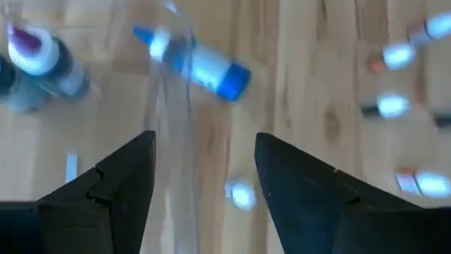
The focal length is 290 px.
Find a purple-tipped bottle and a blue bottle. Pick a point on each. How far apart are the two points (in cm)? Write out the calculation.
Purple-tipped bottle: at (38, 51), depth ≈ 18.2 cm
Blue bottle: at (217, 73), depth ≈ 26.2 cm
Difference across the image ≈ 12.3 cm
Depth difference = 26.2 − 18.2 = 8.0 cm
Straight-line distance = √(difference across the image² + depth difference²) = √(12.3² + 8.0²) = 14.7 cm
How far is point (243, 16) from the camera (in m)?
0.309
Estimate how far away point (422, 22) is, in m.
0.335
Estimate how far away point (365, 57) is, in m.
0.317
